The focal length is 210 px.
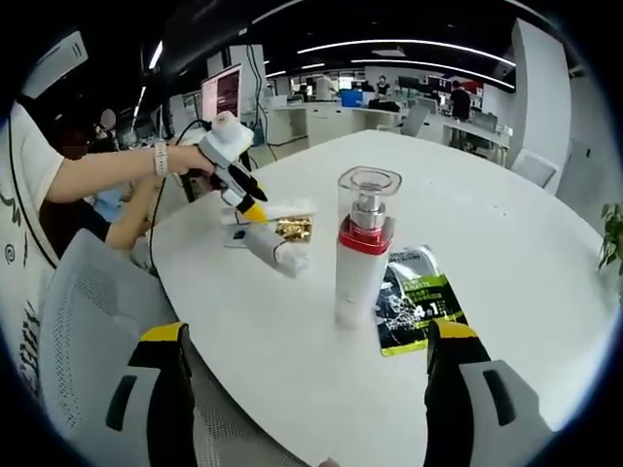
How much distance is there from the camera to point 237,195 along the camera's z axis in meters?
0.32

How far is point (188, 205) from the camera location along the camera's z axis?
1.619 feet

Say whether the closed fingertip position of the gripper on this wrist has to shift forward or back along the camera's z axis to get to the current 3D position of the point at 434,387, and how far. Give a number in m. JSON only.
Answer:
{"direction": "back", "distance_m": 0.071}

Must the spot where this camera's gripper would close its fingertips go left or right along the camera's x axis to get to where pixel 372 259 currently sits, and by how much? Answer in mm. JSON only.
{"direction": "right", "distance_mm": 34}

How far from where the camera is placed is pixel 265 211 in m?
0.38

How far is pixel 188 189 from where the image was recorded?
151.2cm

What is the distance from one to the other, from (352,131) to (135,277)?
2.75 metres

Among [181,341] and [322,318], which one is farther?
[322,318]

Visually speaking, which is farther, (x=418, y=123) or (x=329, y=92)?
(x=329, y=92)

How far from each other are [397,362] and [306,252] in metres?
0.20

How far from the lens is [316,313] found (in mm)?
232

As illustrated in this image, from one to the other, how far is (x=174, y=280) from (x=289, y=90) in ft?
18.14

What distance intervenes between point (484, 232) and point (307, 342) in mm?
393

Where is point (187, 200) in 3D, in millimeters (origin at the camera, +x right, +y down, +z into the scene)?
(-1048, -287, 1551)

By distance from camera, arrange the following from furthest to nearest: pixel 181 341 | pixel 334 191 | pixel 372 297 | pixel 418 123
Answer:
1. pixel 418 123
2. pixel 334 191
3. pixel 372 297
4. pixel 181 341

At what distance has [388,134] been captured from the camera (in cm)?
96.2

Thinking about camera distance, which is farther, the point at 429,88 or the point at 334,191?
the point at 429,88

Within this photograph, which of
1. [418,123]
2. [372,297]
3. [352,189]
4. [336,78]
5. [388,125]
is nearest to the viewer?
[352,189]

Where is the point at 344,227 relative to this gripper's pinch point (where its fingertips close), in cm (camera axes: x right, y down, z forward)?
(1.4, -6.0, 2.0)

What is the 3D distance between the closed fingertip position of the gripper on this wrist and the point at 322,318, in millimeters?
108

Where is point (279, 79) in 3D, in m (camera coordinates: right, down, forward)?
(-0.718, -3.887, 4.073)

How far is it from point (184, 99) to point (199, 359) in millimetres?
5443

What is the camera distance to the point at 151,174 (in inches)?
9.70

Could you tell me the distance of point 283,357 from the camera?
0.19 meters

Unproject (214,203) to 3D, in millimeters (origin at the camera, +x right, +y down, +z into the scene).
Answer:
(-237, -76, 480)

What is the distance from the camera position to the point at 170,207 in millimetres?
1423

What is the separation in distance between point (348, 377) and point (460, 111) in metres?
4.48
